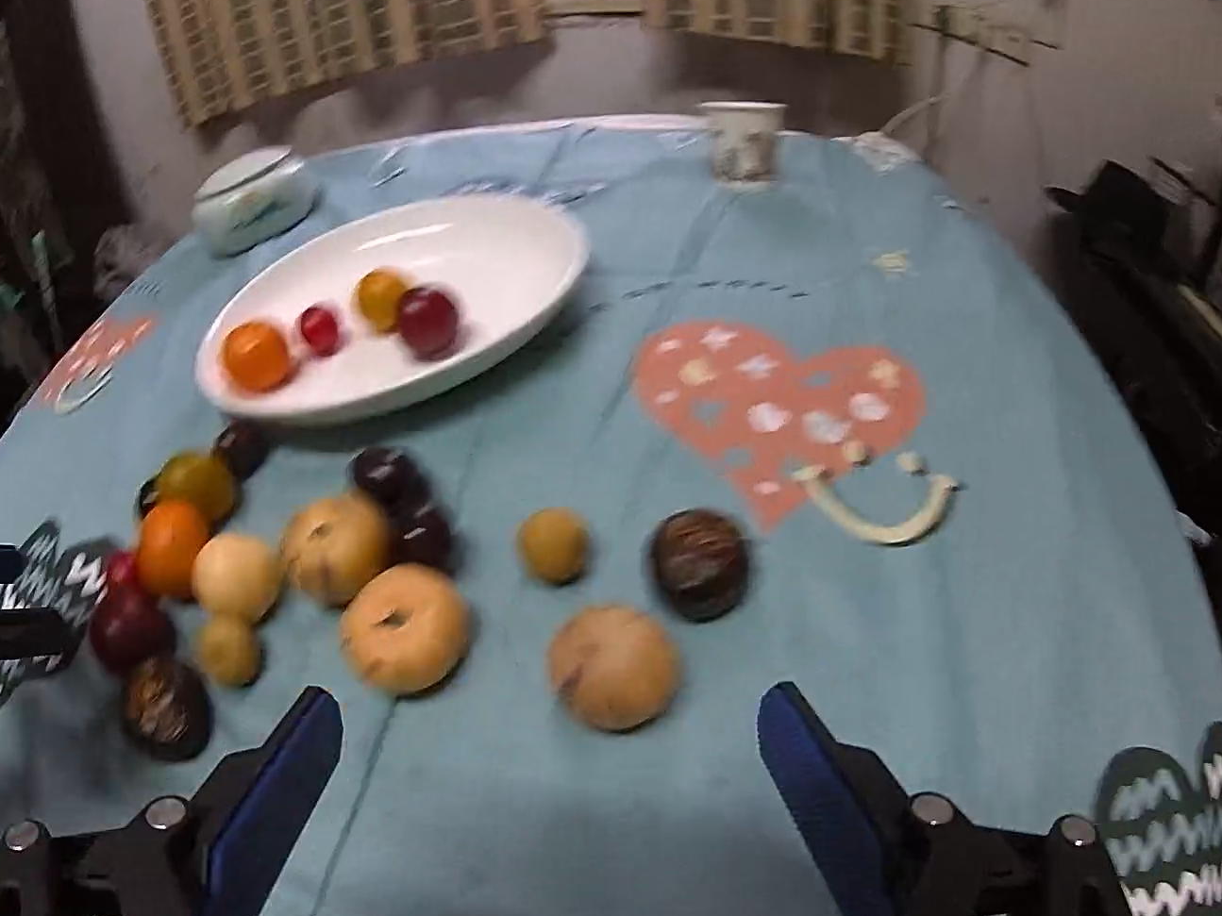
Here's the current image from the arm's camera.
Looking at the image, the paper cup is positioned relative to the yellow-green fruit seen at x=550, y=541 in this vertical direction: up.
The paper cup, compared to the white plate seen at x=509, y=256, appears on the right side in the image.
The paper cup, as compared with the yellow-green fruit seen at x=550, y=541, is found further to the right in the image.
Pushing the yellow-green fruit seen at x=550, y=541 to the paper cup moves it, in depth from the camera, farther
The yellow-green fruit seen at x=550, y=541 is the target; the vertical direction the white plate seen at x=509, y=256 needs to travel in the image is down.
